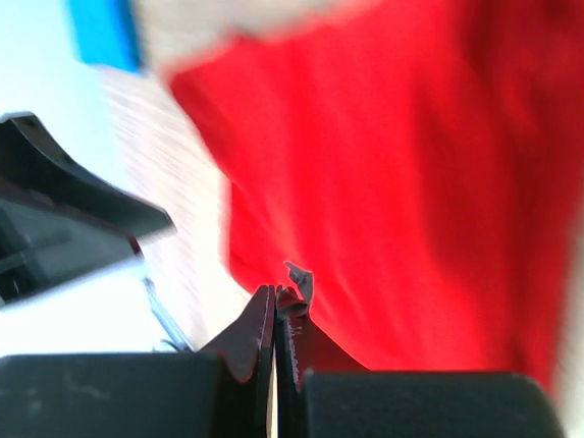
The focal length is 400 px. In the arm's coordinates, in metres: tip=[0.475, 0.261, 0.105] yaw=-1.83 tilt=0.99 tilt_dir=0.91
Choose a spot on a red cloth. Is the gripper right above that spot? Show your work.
Red cloth: at (403, 147)
Going straight down, the gripper lands at: (409, 234)
Error right in the image ~ -0.012 m
Error up in the image ~ 0.038 m
Image right, in the arm's axes = (cos(yaw), sin(yaw)) = (cos(-1.83), sin(-1.83)) = (-0.256, -0.967)
Image up, in the arm's axes = (-sin(yaw), cos(yaw)) = (0.967, -0.256)
Move = error right * image right + error up * image up = -0.012 * (-0.256, -0.967) + 0.038 * (0.967, -0.256) = (0.040, 0.002) m
New position = tip + move = (0.475, 0.261) + (0.040, 0.002) = (0.515, 0.263) m
Distance to move = sqrt(0.040**2 + 0.002**2) = 0.040 m
Lined up (within 0.02 m)? 0.040 >= 0.02, so no
